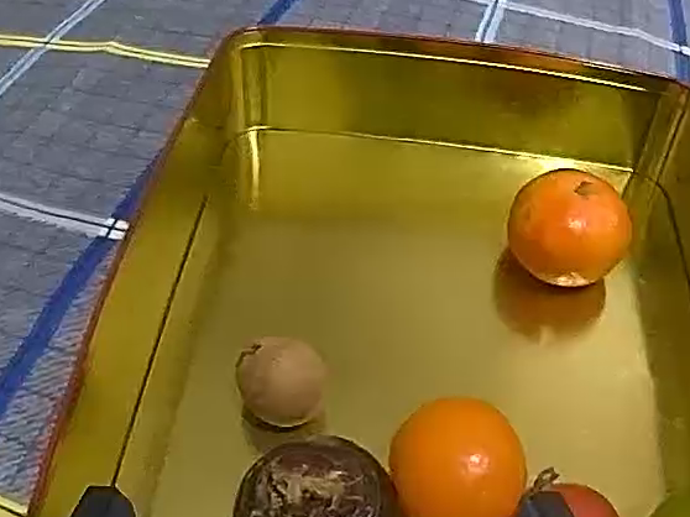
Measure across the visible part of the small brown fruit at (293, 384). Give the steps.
Real size: about 2.4 cm
Edges: (236, 384), (325, 384)
Apparent size = 325 - 236 = 89 px
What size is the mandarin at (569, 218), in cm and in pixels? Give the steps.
Real size: about 3.9 cm
Edges: (568, 289), (571, 169)
Apparent size = sqrt((571 - 568)^2 + (289 - 169)^2) = 120 px
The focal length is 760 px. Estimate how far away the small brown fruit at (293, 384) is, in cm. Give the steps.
Depth = focal length * real size / apparent size = 760 * 2.4 / 89 = 20.5 cm
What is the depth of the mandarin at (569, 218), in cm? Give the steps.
Depth = focal length * real size / apparent size = 760 * 3.9 / 120 = 24.7 cm
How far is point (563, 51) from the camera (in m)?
0.350
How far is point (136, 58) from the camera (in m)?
0.338
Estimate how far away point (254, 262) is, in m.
0.255
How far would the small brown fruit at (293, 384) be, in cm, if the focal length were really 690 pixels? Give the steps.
Depth = focal length * real size / apparent size = 690 * 2.4 / 89 = 18.6 cm
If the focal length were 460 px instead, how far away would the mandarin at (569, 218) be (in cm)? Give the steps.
Depth = focal length * real size / apparent size = 460 * 3.9 / 120 = 14.9 cm
